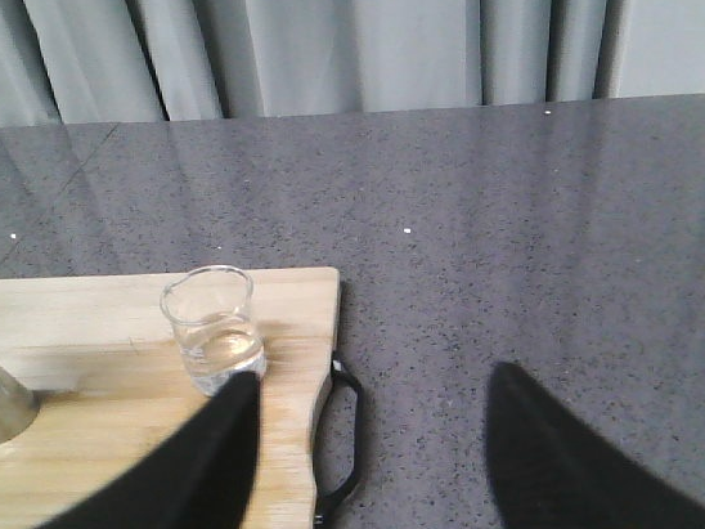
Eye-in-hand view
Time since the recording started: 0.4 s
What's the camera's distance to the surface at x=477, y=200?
0.540 m.
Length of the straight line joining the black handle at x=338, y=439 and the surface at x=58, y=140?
0.525 m.
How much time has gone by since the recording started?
0.4 seconds
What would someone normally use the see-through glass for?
Holding a drink
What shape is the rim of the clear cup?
The rim of the clear cup is round.
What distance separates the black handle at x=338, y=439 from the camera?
0.353 m.
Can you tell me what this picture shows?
A light wooden tray with a black handle sits on a dark speckled surface, holding a clear glass and part of a metallic object, with pale curtain-like folds behind and two blurry dark gripper fingers in front.
